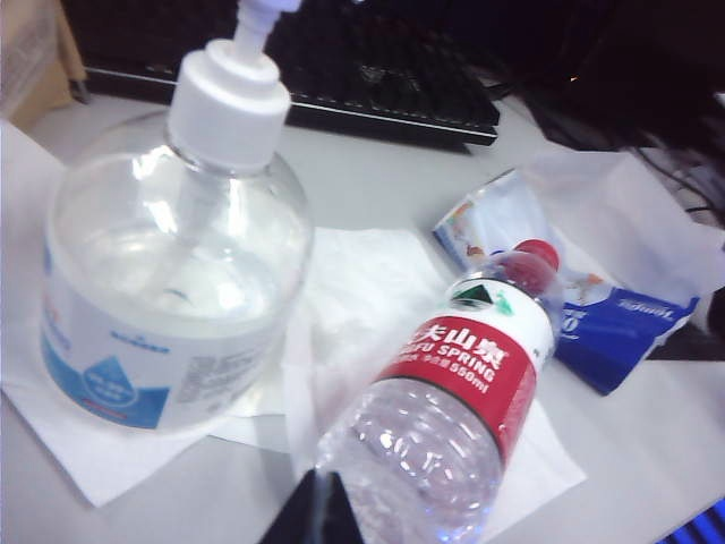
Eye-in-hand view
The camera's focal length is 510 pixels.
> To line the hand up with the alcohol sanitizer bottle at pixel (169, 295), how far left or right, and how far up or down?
Slide 1.9 in left and 0.1 in up.
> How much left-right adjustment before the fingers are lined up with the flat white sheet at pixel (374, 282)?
Should be 0.3 in right.
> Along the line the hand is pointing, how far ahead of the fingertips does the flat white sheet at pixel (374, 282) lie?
Approximately 8.0 in.
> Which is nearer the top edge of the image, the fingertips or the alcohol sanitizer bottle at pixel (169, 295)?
The alcohol sanitizer bottle at pixel (169, 295) is nearer the top of the image than the fingertips.
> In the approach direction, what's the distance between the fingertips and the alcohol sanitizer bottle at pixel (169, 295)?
About 2.4 in.
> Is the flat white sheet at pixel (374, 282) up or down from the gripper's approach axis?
Shift down.
